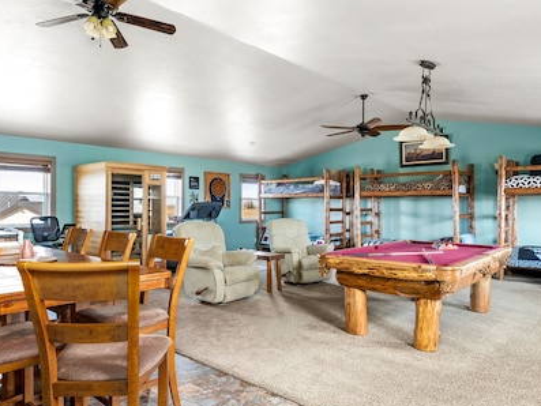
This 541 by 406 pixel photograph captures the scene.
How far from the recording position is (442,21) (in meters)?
3.27

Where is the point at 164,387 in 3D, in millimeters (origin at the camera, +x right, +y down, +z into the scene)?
(-505, 877, 1964)

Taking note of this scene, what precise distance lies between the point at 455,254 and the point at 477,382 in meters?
1.72

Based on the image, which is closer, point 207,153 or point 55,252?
point 55,252

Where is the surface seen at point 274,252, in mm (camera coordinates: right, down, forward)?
(53, 760, 6417)

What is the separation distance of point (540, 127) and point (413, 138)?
15.0ft

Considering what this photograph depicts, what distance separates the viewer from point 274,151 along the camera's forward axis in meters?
9.41

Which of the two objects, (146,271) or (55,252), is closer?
(146,271)

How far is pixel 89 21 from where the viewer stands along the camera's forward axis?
2.63 m

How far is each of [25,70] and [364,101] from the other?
15.5ft

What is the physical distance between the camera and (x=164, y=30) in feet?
9.73

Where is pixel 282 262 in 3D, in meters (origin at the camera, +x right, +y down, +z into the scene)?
(0.18, 0.91, 6.46)

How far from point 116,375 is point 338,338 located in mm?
2563

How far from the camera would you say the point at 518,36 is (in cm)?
341

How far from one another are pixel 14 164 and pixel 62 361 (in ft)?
18.4

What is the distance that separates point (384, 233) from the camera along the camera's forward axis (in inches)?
370

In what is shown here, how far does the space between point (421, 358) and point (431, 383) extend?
18.3 inches

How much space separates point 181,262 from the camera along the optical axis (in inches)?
91.8

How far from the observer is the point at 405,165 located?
9173 mm

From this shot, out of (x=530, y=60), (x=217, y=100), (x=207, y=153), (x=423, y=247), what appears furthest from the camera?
(x=207, y=153)

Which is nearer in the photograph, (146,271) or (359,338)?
(146,271)

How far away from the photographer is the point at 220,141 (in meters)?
7.99

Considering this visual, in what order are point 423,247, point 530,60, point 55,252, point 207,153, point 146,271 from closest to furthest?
point 146,271, point 55,252, point 530,60, point 423,247, point 207,153
